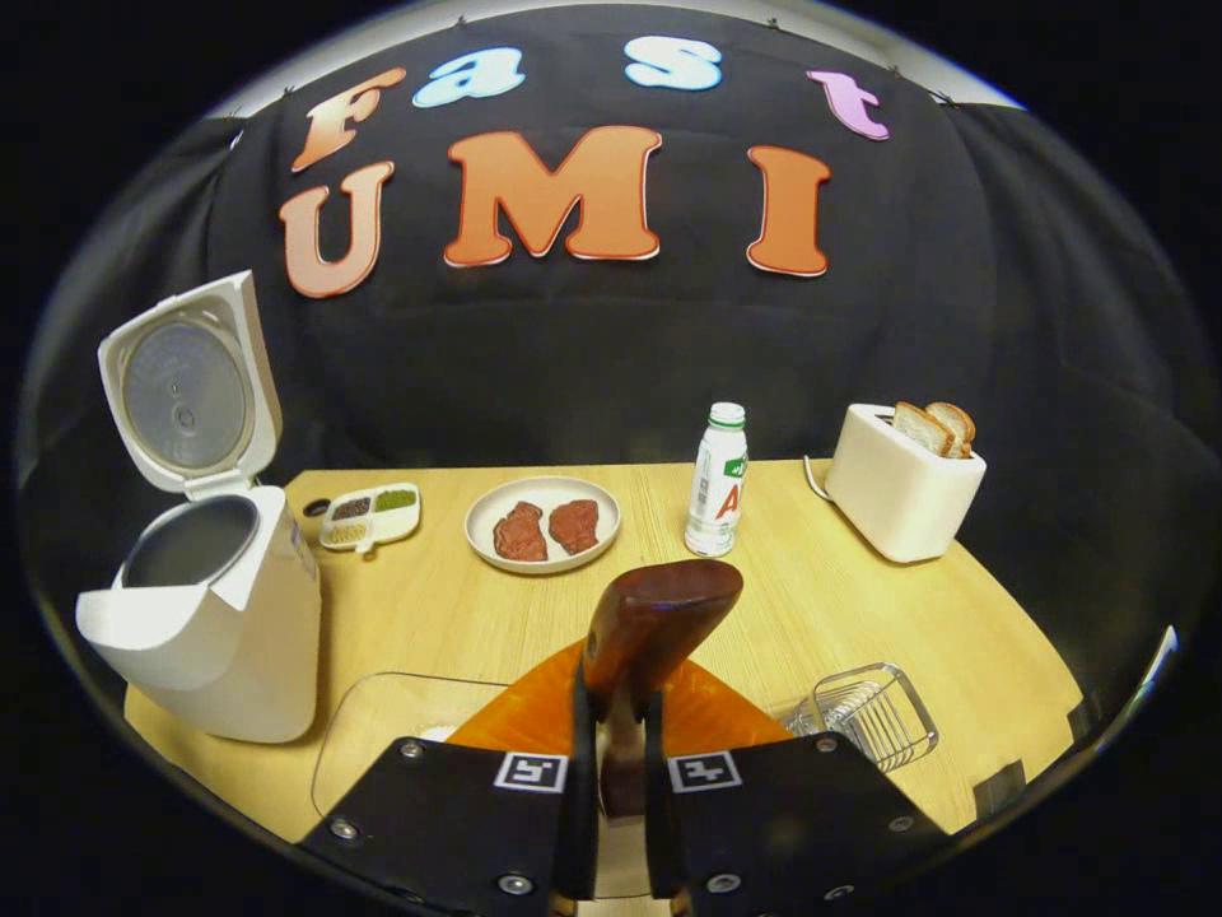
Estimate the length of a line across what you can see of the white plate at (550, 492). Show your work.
Actual span: about 20.5 cm
Opposite edges: (465, 525), (619, 525)
Apparent span = 619 - 465 = 154 px
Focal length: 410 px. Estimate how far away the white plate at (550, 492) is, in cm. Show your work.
Depth = focal length * actual span / apparent span = 410 * 20.5 / 154 = 54.6 cm
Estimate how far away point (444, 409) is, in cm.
71.2
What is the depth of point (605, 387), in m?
0.697
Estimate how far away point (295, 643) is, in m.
0.231
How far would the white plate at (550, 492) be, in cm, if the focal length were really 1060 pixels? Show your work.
Depth = focal length * actual span / apparent span = 1060 * 20.5 / 154 = 141.1 cm
